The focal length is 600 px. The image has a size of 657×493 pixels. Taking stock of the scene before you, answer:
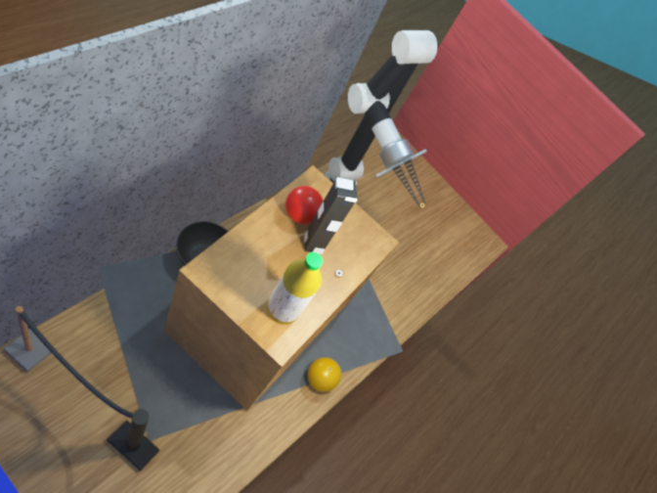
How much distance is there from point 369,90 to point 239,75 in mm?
384

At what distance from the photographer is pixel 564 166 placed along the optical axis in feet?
5.42

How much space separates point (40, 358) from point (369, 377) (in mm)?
1326

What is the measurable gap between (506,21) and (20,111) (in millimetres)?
1190

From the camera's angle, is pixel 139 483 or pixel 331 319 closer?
pixel 139 483

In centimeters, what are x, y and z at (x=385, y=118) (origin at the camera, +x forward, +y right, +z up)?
(143.4, 13.8, 30.8)

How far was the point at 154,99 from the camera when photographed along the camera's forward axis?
4.656 feet

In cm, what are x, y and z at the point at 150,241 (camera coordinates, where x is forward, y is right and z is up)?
(203.6, -60.3, 1.8)

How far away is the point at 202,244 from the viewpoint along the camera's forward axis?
5.160 feet

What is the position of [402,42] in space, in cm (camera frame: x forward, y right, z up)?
(133.4, 16.6, 45.8)

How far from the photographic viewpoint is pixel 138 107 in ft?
4.59

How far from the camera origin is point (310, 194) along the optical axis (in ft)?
4.15

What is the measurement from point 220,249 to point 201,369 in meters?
0.35

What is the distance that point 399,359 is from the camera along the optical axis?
2422mm

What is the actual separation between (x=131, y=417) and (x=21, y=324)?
11.48 inches

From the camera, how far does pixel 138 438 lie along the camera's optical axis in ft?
3.86

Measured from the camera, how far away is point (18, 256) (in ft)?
5.09

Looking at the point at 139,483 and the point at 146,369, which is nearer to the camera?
the point at 139,483

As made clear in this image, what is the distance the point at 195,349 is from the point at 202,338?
0.273ft

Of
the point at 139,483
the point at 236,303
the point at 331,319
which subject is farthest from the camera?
the point at 331,319

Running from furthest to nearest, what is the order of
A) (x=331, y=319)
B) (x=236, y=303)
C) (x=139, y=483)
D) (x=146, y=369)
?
(x=331, y=319) → (x=146, y=369) → (x=139, y=483) → (x=236, y=303)

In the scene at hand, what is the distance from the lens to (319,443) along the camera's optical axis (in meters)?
2.15
